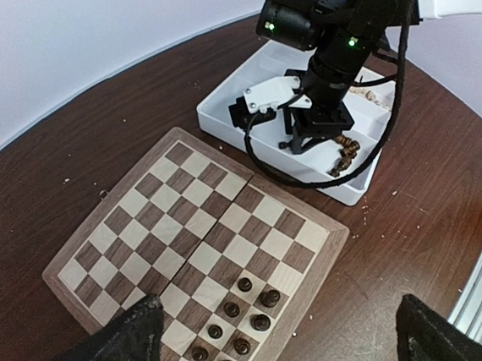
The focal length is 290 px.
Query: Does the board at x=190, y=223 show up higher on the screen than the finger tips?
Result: Yes.
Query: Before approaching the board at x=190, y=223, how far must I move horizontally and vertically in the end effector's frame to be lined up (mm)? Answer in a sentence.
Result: Move 108 millimetres to the left and 109 millimetres down.
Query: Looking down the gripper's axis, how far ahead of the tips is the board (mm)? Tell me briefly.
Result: Roughly 204 millimetres.
